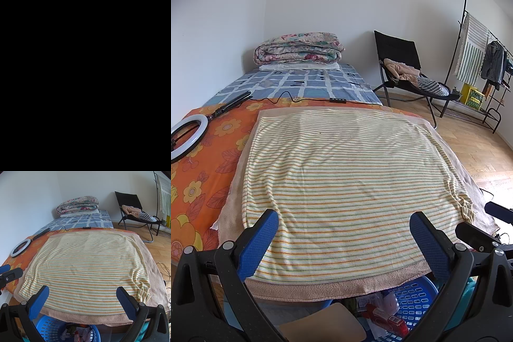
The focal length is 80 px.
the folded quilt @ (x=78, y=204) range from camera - 115.8 centimeters
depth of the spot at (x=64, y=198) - 148.7 centimeters
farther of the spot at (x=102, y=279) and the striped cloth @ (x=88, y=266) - the striped cloth @ (x=88, y=266)
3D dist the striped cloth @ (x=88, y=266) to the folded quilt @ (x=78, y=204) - 124.3 centimeters
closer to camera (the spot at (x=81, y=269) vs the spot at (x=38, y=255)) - the spot at (x=81, y=269)
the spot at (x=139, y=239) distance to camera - 46.0 centimeters
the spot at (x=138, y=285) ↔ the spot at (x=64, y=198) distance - 204.6 centimeters
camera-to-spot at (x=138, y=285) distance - 22.6 centimeters
